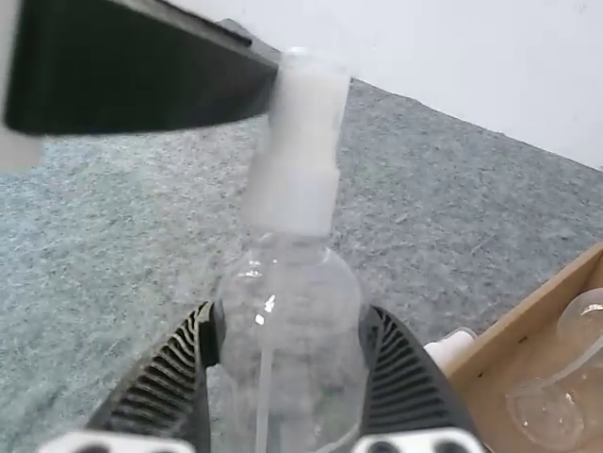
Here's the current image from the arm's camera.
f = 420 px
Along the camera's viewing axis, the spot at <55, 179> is 15.4 inches out.
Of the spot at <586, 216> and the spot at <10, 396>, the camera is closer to the spot at <10, 396>.
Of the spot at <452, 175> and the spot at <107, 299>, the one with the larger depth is the spot at <452, 175>.
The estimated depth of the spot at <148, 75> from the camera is 2.5 inches.
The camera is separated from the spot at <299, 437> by 5.1 inches.
